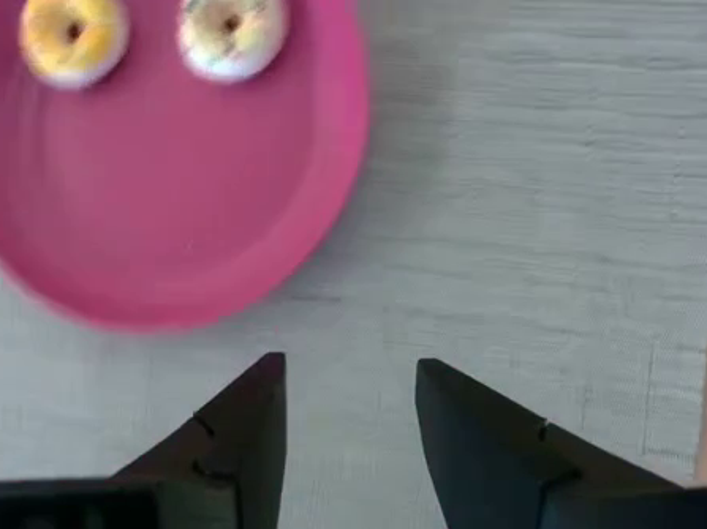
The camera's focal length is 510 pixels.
Question: how far do my fingers have to go to hit the red plate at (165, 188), each way
A: left: 82 mm, up: 17 mm, forward: 157 mm
B: right: 82 mm, up: 17 mm, forward: 157 mm
Answer: A

Question: Which direction, left or right, aligns the end effector with the pale sprinkled donut at (228, 32)?
A: right
B: left
Answer: B

Question: left/right + up/down from the gripper's centerline to the yellow donut at (73, 38)
A: right: 127 mm, up: 87 mm
B: right: 127 mm, down: 87 mm
C: left: 127 mm, down: 87 mm
D: left: 127 mm, up: 87 mm
Answer: D

